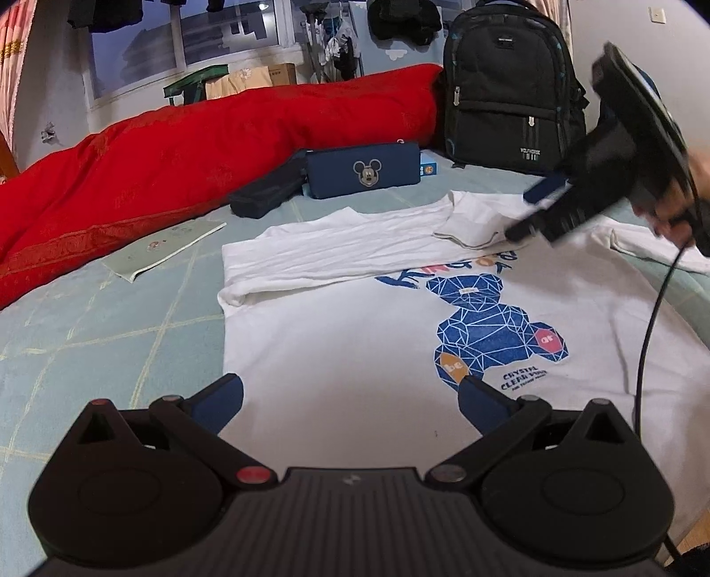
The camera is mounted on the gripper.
Prompt: What's the range from the camera to point (x=497, y=183)?
Response: Around 52.1 cm.

Prompt: Work out how far point (x=169, y=270) is from the camera's viewpoint.
Response: Around 38.4 cm.

Prompt: What's the distance from my viewpoint to point (x=317, y=249)?
Response: Around 35.4 cm.

Prompt: How far into the scene is point (x=400, y=213), counting from the camera?
Response: Around 42.1 cm.

Prompt: Depth estimate for point (x=384, y=352), please.
Response: Around 22.6 cm.

Prompt: Report the point-to-point distance between point (x=497, y=183) and point (x=384, y=352).
Response: Around 44.9 cm.

Prompt: the depth at point (x=393, y=403)?
Response: Around 19.0 cm.

